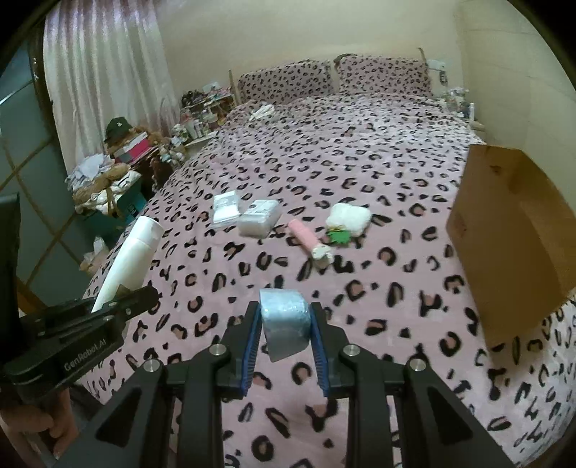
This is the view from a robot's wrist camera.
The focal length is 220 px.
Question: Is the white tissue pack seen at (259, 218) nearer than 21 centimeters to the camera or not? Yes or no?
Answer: no

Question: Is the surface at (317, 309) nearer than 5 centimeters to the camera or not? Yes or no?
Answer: no

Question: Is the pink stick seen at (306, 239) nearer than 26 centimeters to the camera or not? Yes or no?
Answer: no

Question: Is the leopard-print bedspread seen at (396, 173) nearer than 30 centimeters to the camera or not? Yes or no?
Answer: no

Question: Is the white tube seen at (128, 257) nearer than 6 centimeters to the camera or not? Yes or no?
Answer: no

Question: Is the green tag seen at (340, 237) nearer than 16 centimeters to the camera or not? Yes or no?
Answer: no

